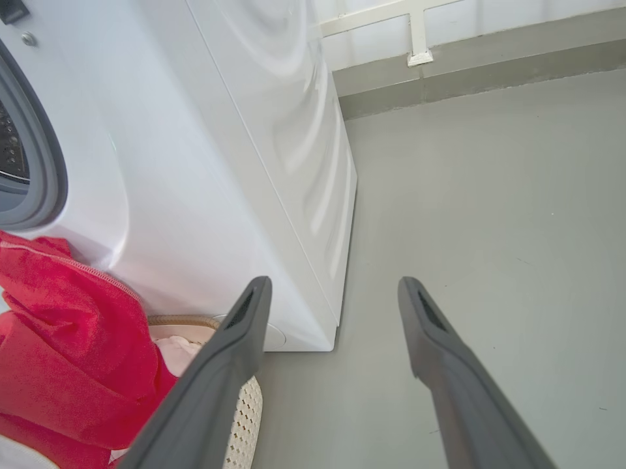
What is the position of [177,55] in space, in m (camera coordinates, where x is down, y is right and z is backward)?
(-0.106, -0.080, -0.189)

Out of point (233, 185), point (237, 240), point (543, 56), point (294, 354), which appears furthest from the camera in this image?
point (543, 56)

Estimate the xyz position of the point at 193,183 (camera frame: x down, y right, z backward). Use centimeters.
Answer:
(-3.9, -9.0, -24.4)

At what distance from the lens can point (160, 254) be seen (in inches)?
12.65

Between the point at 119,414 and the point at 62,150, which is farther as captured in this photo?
the point at 119,414

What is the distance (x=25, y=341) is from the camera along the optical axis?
0.269 m

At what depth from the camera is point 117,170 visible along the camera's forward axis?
0.259m

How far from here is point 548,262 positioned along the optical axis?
1.449ft

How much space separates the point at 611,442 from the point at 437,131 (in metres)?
0.658

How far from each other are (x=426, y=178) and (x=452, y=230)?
159 mm

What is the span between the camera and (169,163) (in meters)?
0.234

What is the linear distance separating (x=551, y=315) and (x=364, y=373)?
9.79 inches

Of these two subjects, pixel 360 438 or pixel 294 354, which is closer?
pixel 360 438

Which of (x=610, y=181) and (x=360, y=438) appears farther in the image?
(x=610, y=181)

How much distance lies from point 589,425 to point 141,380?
1.547 feet

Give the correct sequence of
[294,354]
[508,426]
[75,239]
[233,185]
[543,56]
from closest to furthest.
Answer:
[508,426] < [233,185] < [75,239] < [294,354] < [543,56]

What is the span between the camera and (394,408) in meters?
0.378

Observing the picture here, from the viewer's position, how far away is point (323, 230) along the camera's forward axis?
1.411ft

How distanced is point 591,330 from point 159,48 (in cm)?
50.5

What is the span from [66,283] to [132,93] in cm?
21.3

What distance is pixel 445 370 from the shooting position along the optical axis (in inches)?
2.65

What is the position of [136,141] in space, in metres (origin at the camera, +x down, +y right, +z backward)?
(-0.065, -0.122, -0.224)

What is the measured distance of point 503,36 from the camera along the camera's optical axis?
885 millimetres
